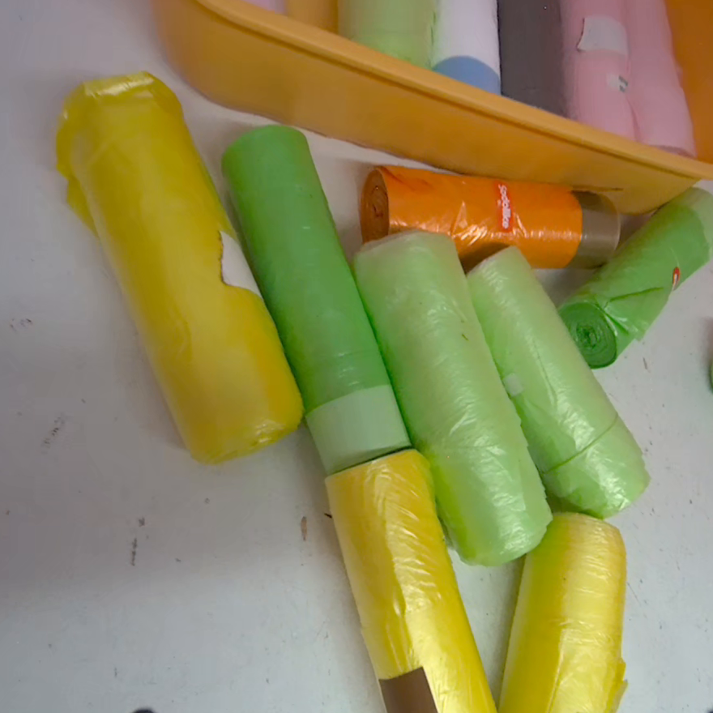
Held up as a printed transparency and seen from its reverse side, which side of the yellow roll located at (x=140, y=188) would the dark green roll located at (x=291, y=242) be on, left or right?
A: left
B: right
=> A
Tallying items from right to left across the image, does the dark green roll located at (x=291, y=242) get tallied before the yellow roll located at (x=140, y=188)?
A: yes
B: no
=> A
